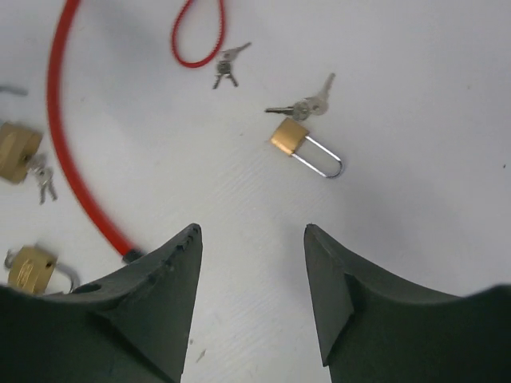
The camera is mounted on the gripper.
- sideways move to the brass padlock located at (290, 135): Right by 1.3 inches
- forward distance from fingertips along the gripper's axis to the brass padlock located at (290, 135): 5.8 inches
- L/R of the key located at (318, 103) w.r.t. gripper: Right
